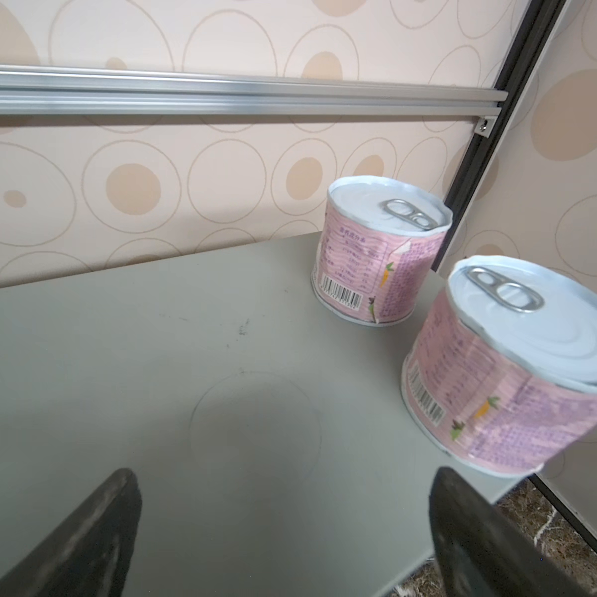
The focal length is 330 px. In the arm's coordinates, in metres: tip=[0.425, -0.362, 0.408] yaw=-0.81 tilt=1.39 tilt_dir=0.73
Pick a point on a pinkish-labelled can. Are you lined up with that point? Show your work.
Pinkish-labelled can: at (387, 222)
Going straight down, the gripper lands at: (263, 549)
Gap right in the image ≈ 0.057 m
Gap up in the image ≈ 0.124 m
Image right, in the arm's axes = (cos(yaw), sin(yaw)) = (cos(-0.81), sin(-0.81)) = (0.689, -0.724)
Image up, in the arm's axes = (-sin(yaw), cos(yaw)) = (0.724, 0.689)
Move = gap right · image right + gap up · image up = 0.057 · (0.689, -0.724) + 0.124 · (0.724, 0.689) = (0.129, 0.044) m
New position = tip + move = (0.425, -0.362) + (0.129, 0.044) = (0.554, -0.318) m
Distance to move = √(0.129² + 0.044²) = 0.136 m
Lined up (within 0.02 m)? 0.136 ≥ 0.02, so no
